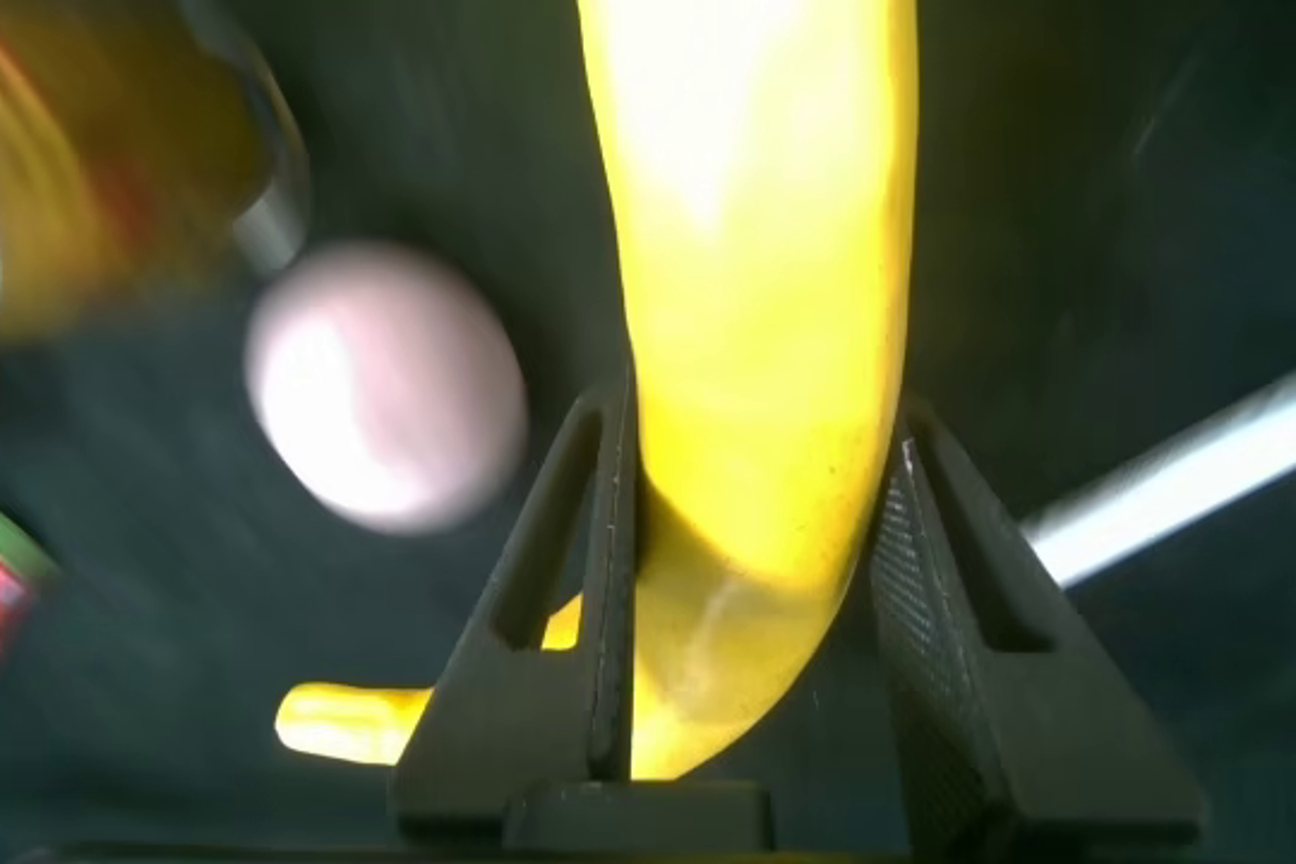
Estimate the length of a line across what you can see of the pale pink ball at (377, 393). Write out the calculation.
Physical span ≈ 6.5 cm
Edges: (286, 463), (487, 312)
Span in the image = √((487 - 286)² + (463 - 312)²) = 251 px
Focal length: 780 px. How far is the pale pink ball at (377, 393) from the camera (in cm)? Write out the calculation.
Depth = focal length × physical span / span in the image = 780 × 6.5 / 251 = 20.2 cm
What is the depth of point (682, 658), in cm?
11.6
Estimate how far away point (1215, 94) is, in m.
0.17
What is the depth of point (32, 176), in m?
0.14
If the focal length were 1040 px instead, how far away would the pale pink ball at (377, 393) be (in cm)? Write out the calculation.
Depth = focal length × physical span / span in the image = 1040 × 6.5 / 251 = 26.9 cm
